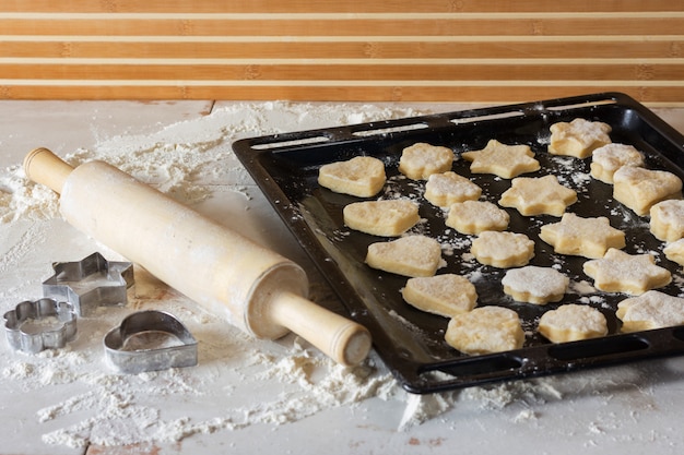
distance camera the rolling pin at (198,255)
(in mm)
About 1207 mm from the camera.
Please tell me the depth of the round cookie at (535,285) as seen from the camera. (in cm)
The camera is 124 cm from the round cookie at (535,285).
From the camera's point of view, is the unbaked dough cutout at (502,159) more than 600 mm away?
Yes.
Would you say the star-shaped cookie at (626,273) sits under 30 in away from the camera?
No.
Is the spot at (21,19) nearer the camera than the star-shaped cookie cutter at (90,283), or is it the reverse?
It looks like the star-shaped cookie cutter at (90,283) is nearer.
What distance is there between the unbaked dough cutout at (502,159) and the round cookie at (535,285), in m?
They're about 0.24 m apart.
